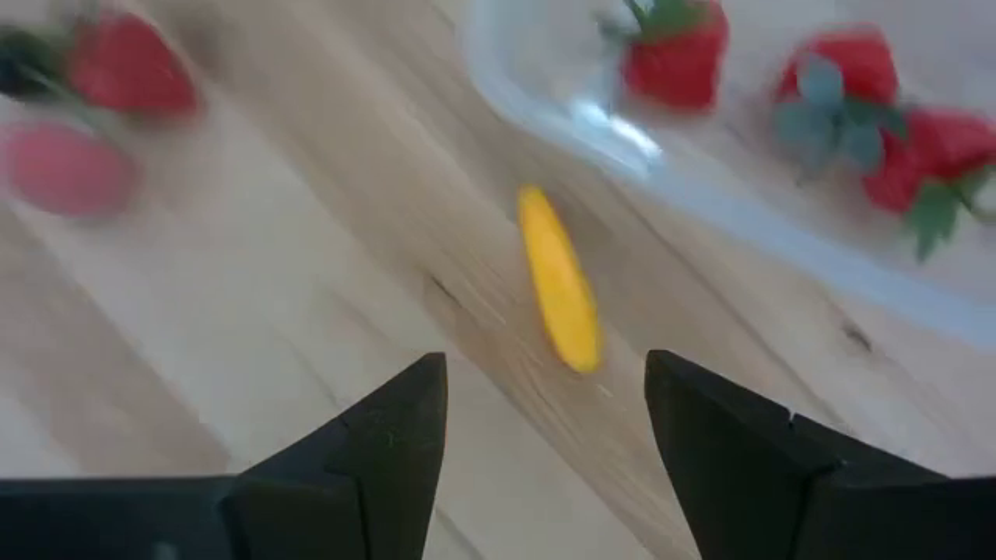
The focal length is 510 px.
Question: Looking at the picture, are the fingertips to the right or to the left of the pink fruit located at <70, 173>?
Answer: right

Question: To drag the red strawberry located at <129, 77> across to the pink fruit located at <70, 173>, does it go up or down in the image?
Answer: down

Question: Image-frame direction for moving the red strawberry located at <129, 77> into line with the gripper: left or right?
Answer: right

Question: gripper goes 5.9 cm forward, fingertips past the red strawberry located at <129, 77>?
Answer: nope

